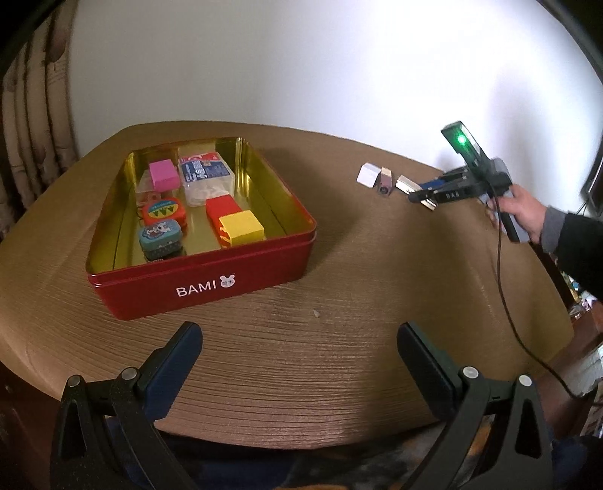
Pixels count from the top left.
[request] Depth to the spot at pixel (334, 285), please. Measure in centimeters. Digits only.
[reply] 23.0
[request] In three-dimensional space, how far apart are the spot at pixel (323, 160) and the spot at pixel (228, 182) in centimeters? Digits only.
[reply] 24.1
[request] Estimate how far the spot at pixel (334, 285) lies from the spot at pixel (138, 248) in the physical scene. Measure in centimeters. Digits only.
[reply] 21.2
[request] Please compute the straight-line distance between the spot at pixel (471, 159) and the spot at pixel (166, 118). Measure in centimeters. Digits only.
[reply] 70.5
[request] the camera and the spot at pixel (471, 159) less than 9 centimeters apart?
[reply] no
